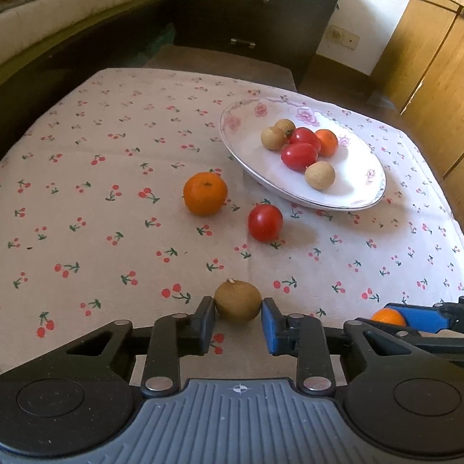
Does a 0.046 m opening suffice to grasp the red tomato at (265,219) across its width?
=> yes
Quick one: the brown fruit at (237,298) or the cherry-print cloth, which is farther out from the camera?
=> the cherry-print cloth
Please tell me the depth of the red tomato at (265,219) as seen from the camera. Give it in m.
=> ~0.198 m
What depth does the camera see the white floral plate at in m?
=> ~0.265 m
